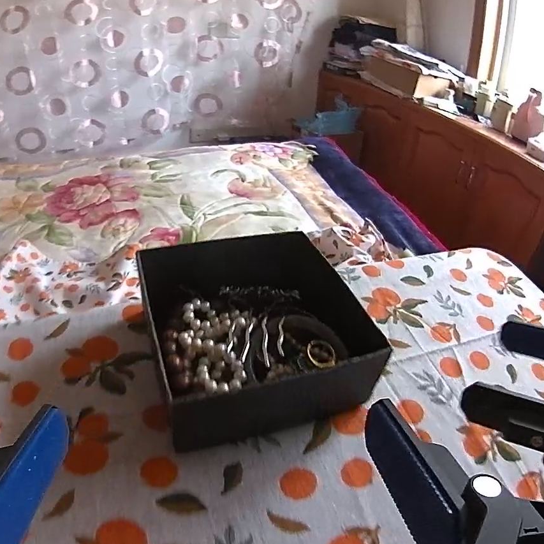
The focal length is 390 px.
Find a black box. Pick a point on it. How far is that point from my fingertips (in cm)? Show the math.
Where the fingertips would meet: pixel (216, 400), depth: about 13.1 cm
Black box: pixel (280, 259), depth: about 29.5 cm
Ahead = object depth - fingertip depth = 29.5 - 13.1 = 16.4 cm
Right of the fingertips: about 4.8 cm
Down from the fingertips: about -6.4 cm
Total distance = sqrt(ahead^2 + right^2 + down^2) = sqrt(16.4^2 + 4.8^2 + (-6.4)^2) = 18.2 cm
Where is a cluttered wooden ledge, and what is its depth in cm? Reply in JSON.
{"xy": [524, 199], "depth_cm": 100.4}
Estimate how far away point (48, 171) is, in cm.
116.0
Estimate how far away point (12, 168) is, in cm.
115.0
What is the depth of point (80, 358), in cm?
26.3
